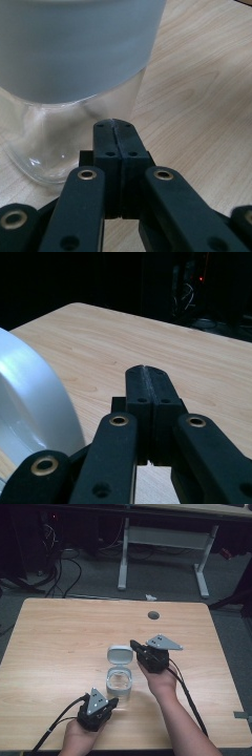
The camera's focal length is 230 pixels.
Compute the depth of pixel (152, 221) in camera coordinates. Report lengths in millimetres.
Depth: 75 mm.
Pixel (124, 185) and pixel (92, 196): which one is nearer to the camera?
Looks like pixel (92, 196).
Pixel (168, 173) to pixel (124, 185), how far? Report lengths in millimetres.
Just about 17 mm.
